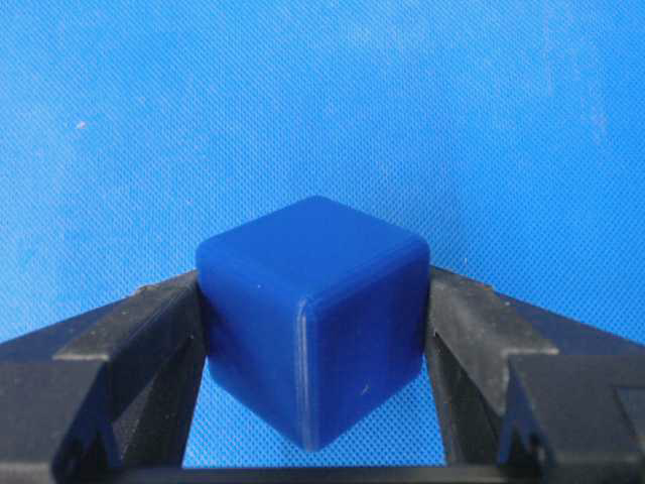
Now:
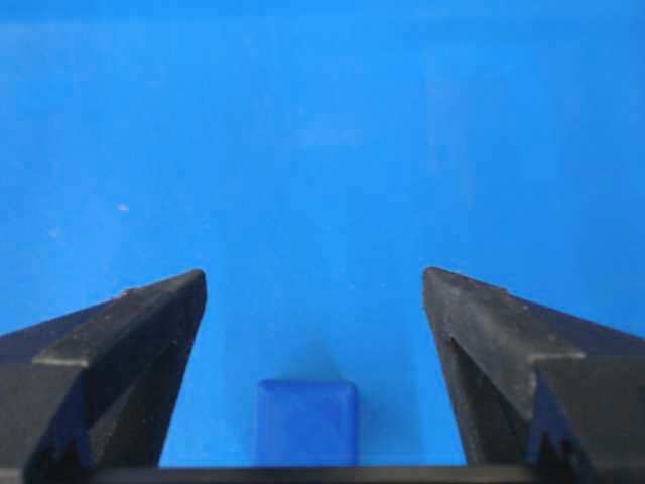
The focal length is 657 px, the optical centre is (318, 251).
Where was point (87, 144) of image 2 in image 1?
[43, 37]
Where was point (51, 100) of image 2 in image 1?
out of view
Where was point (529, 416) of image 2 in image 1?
on the gripper
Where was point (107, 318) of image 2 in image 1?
on the gripper
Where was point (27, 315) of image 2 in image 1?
out of view
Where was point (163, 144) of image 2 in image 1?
[150, 40]
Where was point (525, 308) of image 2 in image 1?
on the gripper
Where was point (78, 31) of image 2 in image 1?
out of view
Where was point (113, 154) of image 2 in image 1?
[79, 52]
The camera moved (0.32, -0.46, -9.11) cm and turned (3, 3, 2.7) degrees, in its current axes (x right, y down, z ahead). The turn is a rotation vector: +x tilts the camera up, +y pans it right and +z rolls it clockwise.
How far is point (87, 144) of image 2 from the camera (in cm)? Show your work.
Match in image 1: (43, 37)
Lens distortion: small
With the camera's turn undone = (43, 37) rotated by (-3, -3, -2.7) degrees = (-3, 84)
Disparity in x = -3 − 87 = -90 px
Pixels from centre = -3 − 318 = -321 px
Depth = (focal length × move right − pixels from centre × move ahead) ÷ disparity = (657 × 0.32 − (-321) × (-9.11)) ÷ (-90) = (210.24 − 2924.31) ÷ (-90) = -2714.07 ÷ (-90) = 30.2 cm
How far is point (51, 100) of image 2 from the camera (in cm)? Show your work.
Match in image 1: out of view, so can't triangulate
Estimated depth ≈ 30.4 cm
